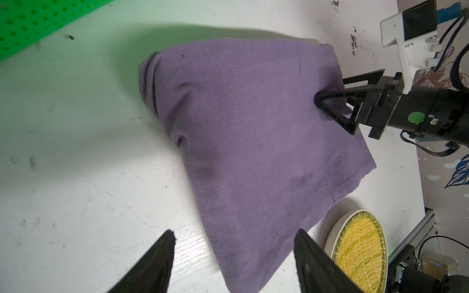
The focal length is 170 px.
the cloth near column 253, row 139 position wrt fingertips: right 1.0 inches, up 0.2 inches, forward 4.4 inches
